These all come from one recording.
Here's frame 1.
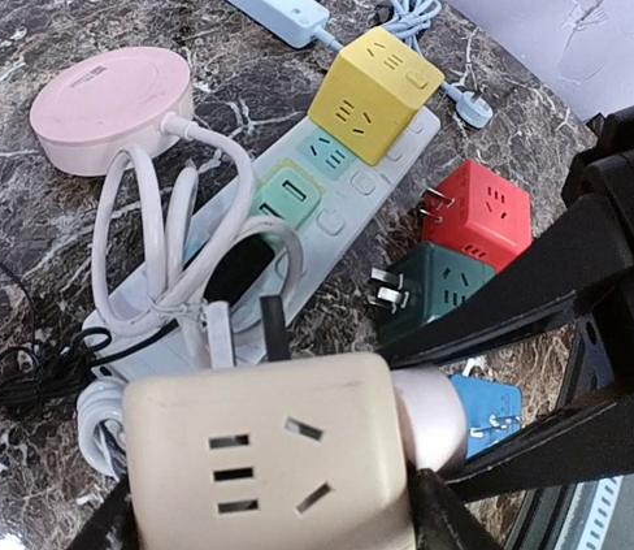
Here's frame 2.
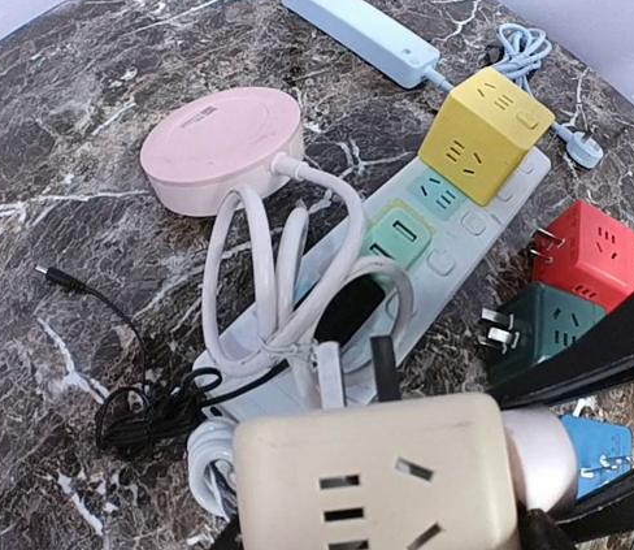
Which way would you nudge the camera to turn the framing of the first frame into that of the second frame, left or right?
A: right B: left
B

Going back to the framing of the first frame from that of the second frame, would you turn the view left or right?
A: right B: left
A

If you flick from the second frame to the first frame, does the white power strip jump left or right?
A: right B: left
B

